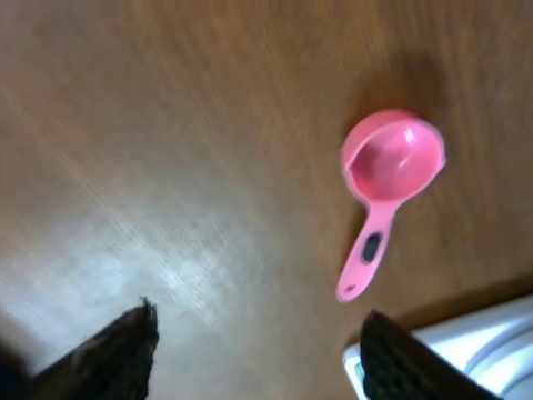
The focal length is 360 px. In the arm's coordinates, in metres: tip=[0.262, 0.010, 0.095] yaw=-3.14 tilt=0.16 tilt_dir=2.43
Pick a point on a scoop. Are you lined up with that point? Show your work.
Scoop: pixel (388, 167)
Where the gripper would land: (238, 155)
Gap right in the image ≈ 0.079 m
Gap up in the image ≈ -0.007 m
Image right, in the arm's axes = (cos(yaw), sin(yaw)) = (cos(-3.14), sin(-3.14)) = (-1.000, -0.002)
Image up, in the arm's axes = (-sin(yaw), cos(yaw)) = (0.002, -1.000)
Move = gap right · image right + gap up · image up = 0.079 · (-1.000, -0.002) + (-0.007) · (0.002, -1.000) = (-0.079, 0.007) m
New position = tip + move = (0.262, 0.010) + (-0.079, 0.007) = (0.183, 0.017) m
Distance to move = √((-0.079)² + 0.007²) = 0.079 m
Lined up (within 0.02 m)? 0.079 ≥ 0.02, so no
